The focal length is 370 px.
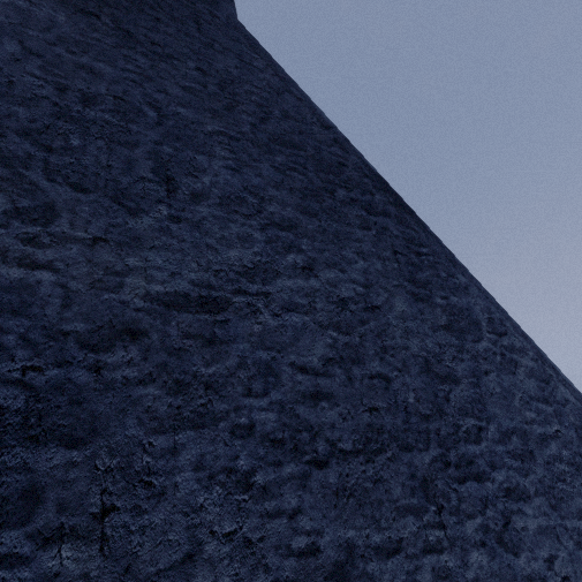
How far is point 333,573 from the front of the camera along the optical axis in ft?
5.92

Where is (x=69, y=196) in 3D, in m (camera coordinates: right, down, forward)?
(-1.25, -0.53, 2.03)

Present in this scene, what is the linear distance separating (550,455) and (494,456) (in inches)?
25.6

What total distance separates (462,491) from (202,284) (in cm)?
213

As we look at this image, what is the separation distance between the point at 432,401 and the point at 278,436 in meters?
1.25

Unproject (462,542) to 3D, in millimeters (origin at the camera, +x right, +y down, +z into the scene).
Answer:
(1035, 1524, 2233)

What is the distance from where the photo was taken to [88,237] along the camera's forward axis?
1.99 metres

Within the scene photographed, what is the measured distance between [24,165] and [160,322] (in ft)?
3.73

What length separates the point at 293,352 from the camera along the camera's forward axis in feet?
7.46

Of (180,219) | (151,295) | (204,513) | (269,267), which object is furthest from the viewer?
(269,267)

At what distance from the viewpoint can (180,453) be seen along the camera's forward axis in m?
1.72

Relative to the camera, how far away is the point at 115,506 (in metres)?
1.51

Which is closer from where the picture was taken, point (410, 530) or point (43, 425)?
point (43, 425)

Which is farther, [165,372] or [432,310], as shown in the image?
[432,310]

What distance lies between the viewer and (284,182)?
293 centimetres

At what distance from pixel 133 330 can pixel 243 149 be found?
1.71 m

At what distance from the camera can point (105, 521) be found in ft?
4.84

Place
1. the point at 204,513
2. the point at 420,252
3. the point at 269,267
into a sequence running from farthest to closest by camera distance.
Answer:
the point at 420,252, the point at 269,267, the point at 204,513

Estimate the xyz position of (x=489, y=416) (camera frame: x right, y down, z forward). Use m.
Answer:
(1.49, 0.96, 2.83)

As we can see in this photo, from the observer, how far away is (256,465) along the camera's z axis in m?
1.86

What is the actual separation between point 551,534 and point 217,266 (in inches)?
116

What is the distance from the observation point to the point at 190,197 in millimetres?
2439

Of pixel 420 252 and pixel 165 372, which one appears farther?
pixel 420 252
